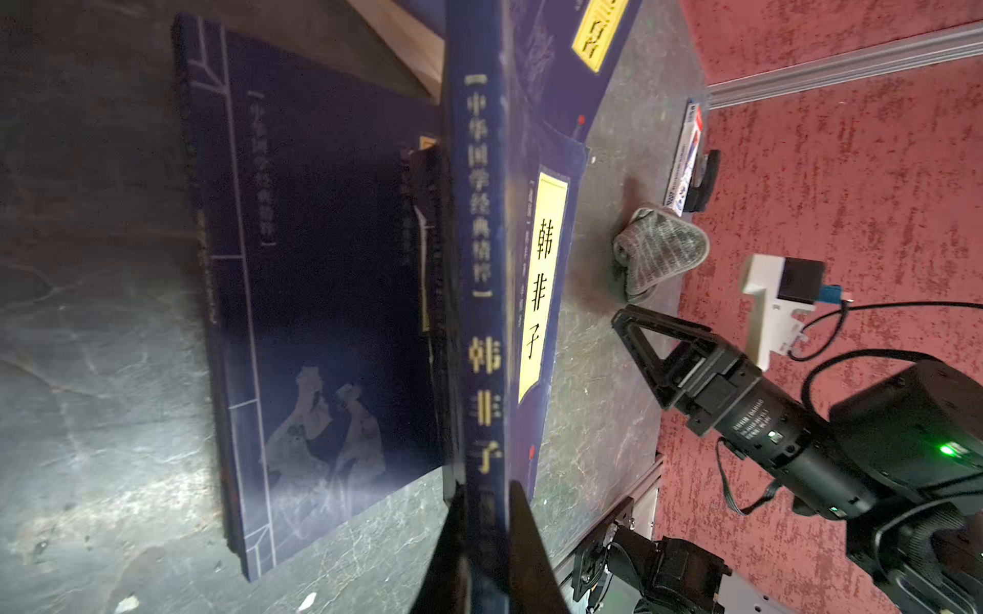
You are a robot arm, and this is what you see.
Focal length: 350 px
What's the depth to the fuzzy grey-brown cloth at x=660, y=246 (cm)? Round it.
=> 44 cm
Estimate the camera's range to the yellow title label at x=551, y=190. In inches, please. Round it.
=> 6 in
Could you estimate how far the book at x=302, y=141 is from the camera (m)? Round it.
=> 0.13 m
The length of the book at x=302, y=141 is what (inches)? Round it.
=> 7 in
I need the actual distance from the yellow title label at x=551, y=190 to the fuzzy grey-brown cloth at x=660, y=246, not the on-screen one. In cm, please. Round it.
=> 35 cm
